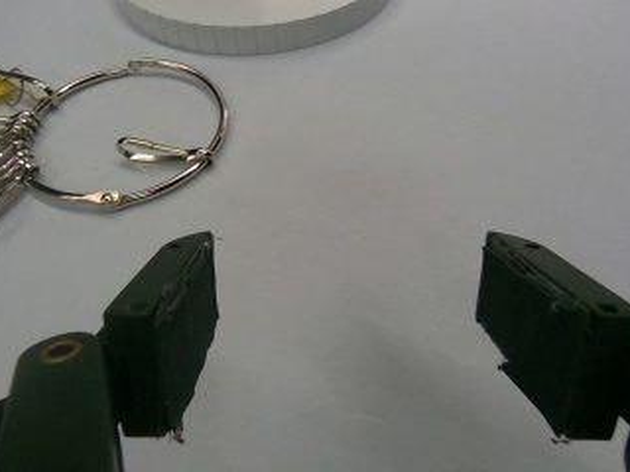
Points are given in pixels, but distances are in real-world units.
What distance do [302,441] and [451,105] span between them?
0.15 m

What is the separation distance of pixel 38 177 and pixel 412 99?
0.541ft

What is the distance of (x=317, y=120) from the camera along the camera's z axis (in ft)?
0.62

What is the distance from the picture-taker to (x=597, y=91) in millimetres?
201

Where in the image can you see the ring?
(140, 126)

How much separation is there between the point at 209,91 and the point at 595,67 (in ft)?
0.62

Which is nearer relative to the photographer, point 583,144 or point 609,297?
point 609,297

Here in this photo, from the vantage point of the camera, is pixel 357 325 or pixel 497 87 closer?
pixel 357 325

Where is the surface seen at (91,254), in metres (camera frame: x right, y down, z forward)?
(-0.081, 0.007, 0.154)

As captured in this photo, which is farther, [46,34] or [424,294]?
[46,34]

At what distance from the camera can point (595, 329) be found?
62 mm

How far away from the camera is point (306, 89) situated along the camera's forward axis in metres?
0.20

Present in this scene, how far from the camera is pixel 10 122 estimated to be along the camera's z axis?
0.18 meters

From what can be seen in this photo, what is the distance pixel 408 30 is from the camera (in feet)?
0.74

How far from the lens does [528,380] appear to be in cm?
7.6

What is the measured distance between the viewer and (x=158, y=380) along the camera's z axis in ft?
0.20

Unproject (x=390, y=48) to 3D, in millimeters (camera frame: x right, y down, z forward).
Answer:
(39, -96, 217)
